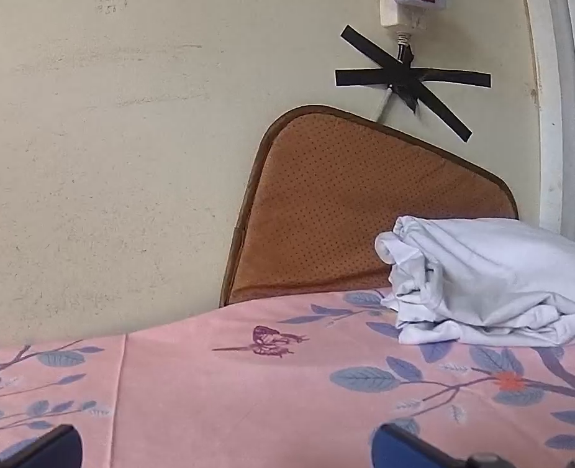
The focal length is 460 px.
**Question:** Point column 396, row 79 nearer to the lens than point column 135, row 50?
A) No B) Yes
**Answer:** A

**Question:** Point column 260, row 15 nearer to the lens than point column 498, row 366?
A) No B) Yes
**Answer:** A

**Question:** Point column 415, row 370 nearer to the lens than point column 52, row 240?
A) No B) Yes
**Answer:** B

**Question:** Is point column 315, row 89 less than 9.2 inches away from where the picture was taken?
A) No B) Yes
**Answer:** A

